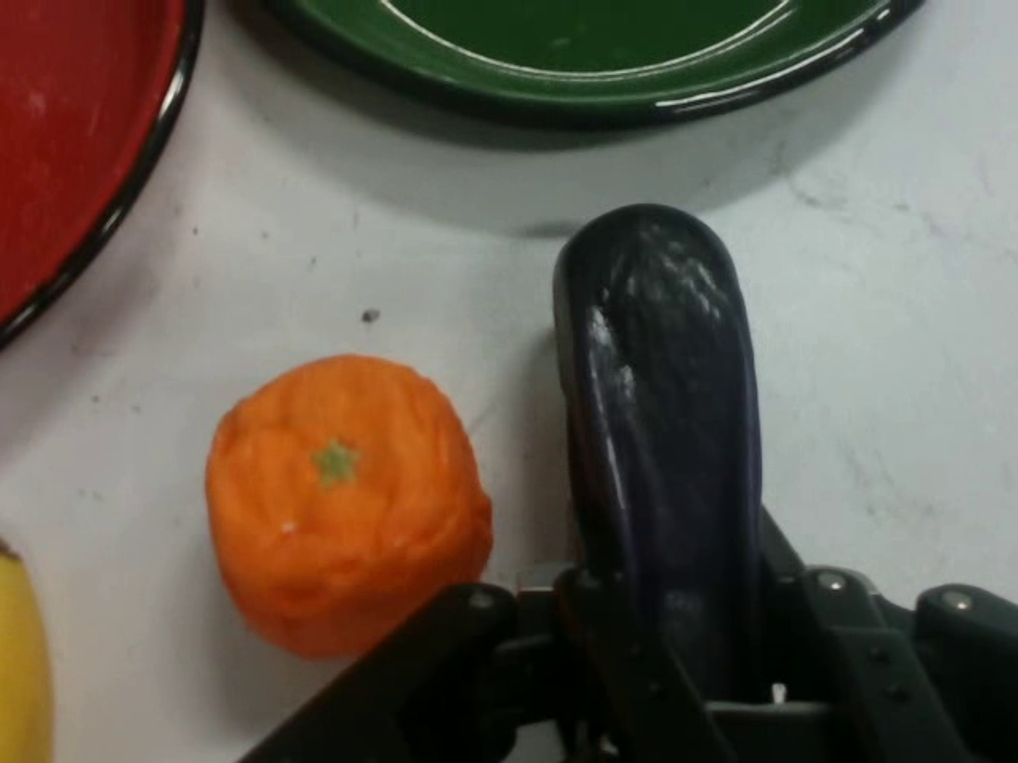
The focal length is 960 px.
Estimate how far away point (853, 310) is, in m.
0.25
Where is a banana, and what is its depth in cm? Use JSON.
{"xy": [18, 668], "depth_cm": 19.8}
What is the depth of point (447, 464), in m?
0.19
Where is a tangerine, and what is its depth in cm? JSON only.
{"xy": [345, 503], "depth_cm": 18.1}
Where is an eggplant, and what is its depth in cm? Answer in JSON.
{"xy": [668, 445], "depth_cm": 16.3}
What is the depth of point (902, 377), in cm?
24.0
